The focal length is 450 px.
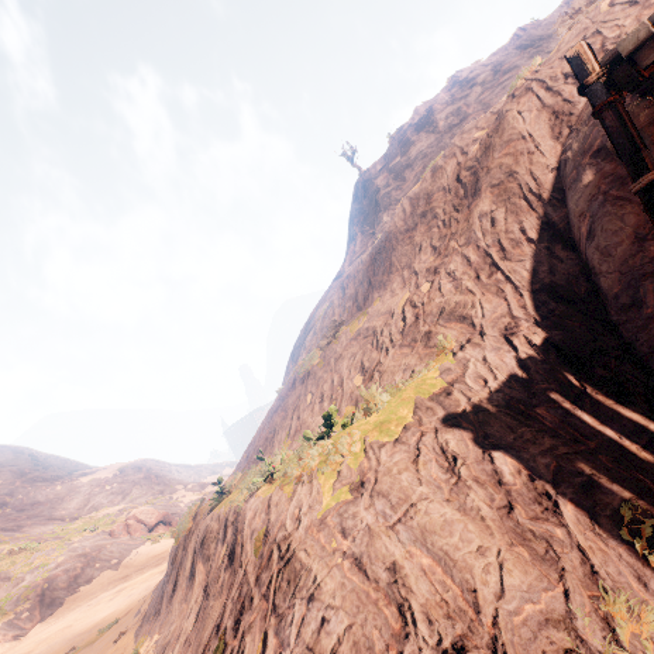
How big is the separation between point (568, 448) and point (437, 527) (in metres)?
1.89

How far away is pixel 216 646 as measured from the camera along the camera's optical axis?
17.0 ft

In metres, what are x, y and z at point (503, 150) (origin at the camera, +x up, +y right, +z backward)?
(3.62, 3.64, -9.24)

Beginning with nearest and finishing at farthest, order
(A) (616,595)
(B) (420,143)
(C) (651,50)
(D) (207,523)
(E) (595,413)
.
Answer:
1. (A) (616,595)
2. (C) (651,50)
3. (E) (595,413)
4. (D) (207,523)
5. (B) (420,143)

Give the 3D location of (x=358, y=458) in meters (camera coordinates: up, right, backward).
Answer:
(-1.68, 0.41, -5.71)

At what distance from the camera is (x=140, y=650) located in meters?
10.0

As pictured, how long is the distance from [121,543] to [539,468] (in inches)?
1512

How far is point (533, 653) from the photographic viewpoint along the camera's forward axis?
3372 mm

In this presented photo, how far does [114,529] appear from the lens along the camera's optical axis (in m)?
36.9

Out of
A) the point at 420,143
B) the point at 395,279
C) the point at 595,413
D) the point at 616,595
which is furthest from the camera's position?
the point at 420,143

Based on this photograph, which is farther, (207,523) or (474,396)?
(207,523)

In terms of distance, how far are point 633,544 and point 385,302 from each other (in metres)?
8.31

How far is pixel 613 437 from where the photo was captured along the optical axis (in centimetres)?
530

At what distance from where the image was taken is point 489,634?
3525mm

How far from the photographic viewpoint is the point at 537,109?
28.9ft

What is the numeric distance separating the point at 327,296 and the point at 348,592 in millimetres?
30326

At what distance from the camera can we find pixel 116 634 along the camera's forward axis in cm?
1354

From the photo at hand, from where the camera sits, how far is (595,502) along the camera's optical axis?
4439 mm

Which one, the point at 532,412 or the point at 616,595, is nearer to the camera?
the point at 616,595

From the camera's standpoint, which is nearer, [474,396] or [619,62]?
[619,62]

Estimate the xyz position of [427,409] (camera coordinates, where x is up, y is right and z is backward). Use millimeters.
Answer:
(-1101, 1352, -5987)

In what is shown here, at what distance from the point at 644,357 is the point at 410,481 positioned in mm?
3624

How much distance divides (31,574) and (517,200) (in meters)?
36.2
